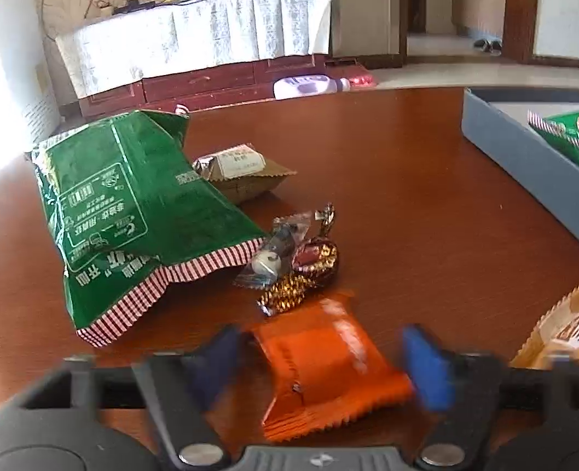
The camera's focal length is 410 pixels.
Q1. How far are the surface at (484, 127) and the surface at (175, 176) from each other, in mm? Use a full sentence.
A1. In the real scene, the surface at (484, 127) and the surface at (175, 176) are separated by 226 mm, point to point.

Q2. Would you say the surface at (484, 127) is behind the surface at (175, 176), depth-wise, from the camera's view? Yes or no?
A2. yes

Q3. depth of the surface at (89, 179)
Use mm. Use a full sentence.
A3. The distance from the camera to the surface at (89, 179) is 166 mm.

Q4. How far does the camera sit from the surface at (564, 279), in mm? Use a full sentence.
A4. In this image, the depth of the surface at (564, 279) is roughly 174 mm.

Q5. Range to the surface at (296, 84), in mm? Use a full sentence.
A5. In this image, the depth of the surface at (296, 84) is roughly 1663 mm.

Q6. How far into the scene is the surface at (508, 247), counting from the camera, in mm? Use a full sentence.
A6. From where the picture was taken, the surface at (508, 247) is about 199 mm away.

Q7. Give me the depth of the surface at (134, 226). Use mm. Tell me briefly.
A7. The surface at (134, 226) sits 167 mm from the camera.

